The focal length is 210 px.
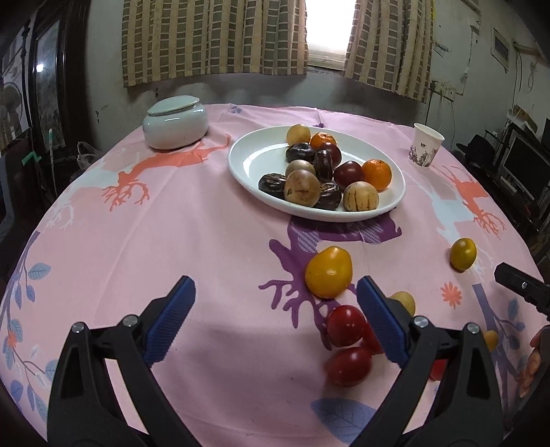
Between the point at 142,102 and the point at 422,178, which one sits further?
the point at 142,102

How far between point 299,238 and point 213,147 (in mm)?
241

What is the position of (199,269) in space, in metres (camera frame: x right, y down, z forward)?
(-0.068, 0.046, 0.179)

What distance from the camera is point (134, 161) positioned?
31.6 cm

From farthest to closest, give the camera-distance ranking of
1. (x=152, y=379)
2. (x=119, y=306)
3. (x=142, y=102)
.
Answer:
(x=142, y=102)
(x=119, y=306)
(x=152, y=379)

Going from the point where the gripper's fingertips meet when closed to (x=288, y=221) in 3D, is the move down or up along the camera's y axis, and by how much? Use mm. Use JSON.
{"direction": "up", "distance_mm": 31}

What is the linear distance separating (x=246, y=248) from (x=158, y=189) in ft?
0.531

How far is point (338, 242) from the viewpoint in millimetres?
210

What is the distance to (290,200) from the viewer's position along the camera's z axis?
8.27 inches

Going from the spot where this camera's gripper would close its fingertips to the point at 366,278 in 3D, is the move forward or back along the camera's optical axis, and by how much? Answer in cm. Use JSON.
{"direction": "back", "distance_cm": 2.8}

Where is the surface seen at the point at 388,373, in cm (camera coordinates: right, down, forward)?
(8.8, 12.0, 11.3)

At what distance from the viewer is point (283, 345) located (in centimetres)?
13.6

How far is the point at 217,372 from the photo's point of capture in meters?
0.116

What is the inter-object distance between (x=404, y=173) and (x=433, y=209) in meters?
0.098

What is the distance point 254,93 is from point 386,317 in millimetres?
1055

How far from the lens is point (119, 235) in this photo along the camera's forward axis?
193 mm

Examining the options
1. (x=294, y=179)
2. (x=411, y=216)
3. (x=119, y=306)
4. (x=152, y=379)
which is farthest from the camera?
(x=411, y=216)

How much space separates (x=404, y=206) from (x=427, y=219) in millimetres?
40

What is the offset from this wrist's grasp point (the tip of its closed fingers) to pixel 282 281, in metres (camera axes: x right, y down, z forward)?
(0.007, 0.019, 0.045)

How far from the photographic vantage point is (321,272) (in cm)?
15.1

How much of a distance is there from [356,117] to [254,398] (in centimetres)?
65.3

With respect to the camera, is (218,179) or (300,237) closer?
(300,237)

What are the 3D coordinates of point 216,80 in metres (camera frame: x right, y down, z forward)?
(-0.282, -0.665, 0.842)

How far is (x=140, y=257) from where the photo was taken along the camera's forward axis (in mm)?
179

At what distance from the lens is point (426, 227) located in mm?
234

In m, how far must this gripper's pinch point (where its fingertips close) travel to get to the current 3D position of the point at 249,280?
0.053
